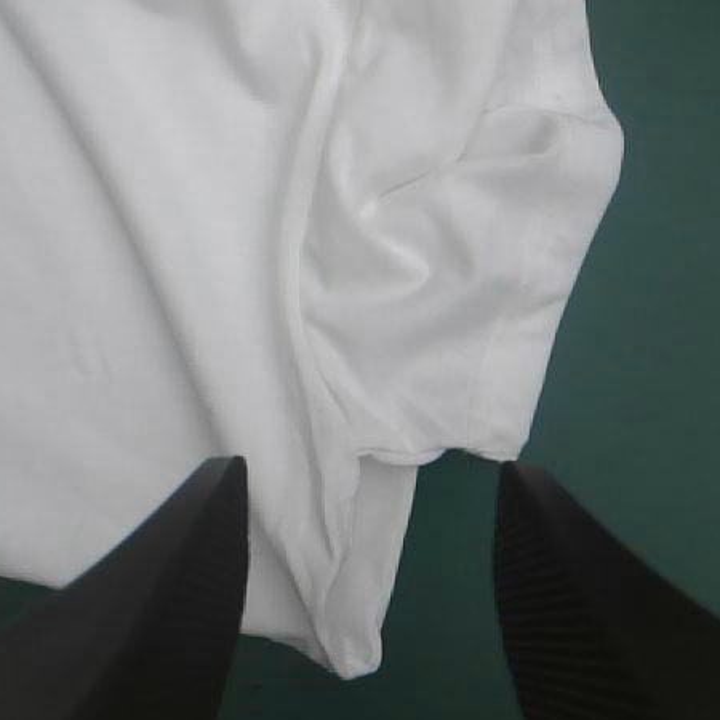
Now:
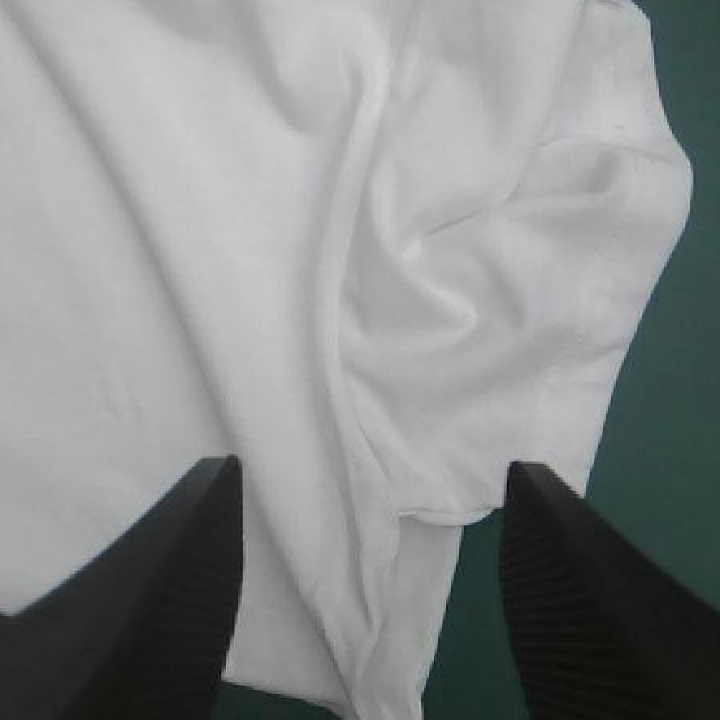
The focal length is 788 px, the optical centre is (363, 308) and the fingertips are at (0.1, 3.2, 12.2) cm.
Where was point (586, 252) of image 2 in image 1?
[528, 209]
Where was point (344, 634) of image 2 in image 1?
[307, 567]
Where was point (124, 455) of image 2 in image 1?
[93, 410]
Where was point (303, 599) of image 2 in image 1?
[268, 535]
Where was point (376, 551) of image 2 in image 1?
[337, 487]
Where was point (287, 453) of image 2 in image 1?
[251, 400]
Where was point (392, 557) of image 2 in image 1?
[352, 494]
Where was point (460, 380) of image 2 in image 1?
[413, 329]
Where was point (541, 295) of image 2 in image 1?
[488, 249]
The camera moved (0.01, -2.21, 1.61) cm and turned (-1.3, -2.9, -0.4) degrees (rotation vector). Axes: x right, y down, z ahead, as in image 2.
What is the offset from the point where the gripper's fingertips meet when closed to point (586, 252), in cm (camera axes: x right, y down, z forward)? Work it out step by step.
In image 1: (528, 209)
Lens distortion: small
Corrected for the turn = (528, 209) rotated by (1.3, 2.9, 0.4) degrees = (571, 191)
Shift in y = 191 − 252 = -61 px
Pixels from centre = 191 − 308 = -117 px
Depth = (focal length × move down − pixels from centre × move ahead) / shift = (788 × (-2.21) − (-117) × 1.61) / (-61) = (-1741.48 − (-188.37)) / (-61) = -1553.11 / (-61) = 25.5 cm
Right of the camera = (x − centre x) × depth / focal length = (586 − 363) × 25.5 / 788 = 7.2 cm
Down from the camera = (y − centre y) × depth / focal length = (252 − 308) × 25.5 / 788 = -1.8 cm
Offset = (right, down, depth) − fingertips = (7.2, -1.8, 25.5) − (0.1, 3.2, 12.2) = (7.1, -5.0, 13.3) cm
Is that point where the fingertips would close? no
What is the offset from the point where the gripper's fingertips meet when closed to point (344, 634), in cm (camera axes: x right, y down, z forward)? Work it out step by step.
In image 1: (307, 567)
Lens distortion: small
Corrected for the turn = (307, 567) rotated by (1.3, 2.9, 0.4) degrees = (346, 546)
Shift in y = 546 − 634 = -88 px
Pixels from centre = 546 − 308 = 238 px
Depth = (focal length × move down − pixels from centre × move ahead) / shift = (788 × (-2.21) − 238 × 1.61) / (-88) = (-1741.48 − 383.18) / (-88) = -2124.66 / (-88) = 24.1 cm
Right of the camera = (x − centre x) × depth / focal length = (344 − 363) × 24.1 / 788 = -0.6 cm
Down from the camera = (y − centre y) × depth / focal length = (634 − 308) × 24.1 / 788 = 10.0 cm
Offset = (right, down, depth) − fingertips = (-0.6, 10.0, 24.1) − (0.1, 3.2, 12.2) = (-0.7, 6.8, 11.9) cm
Is that point where the fingertips would close? no
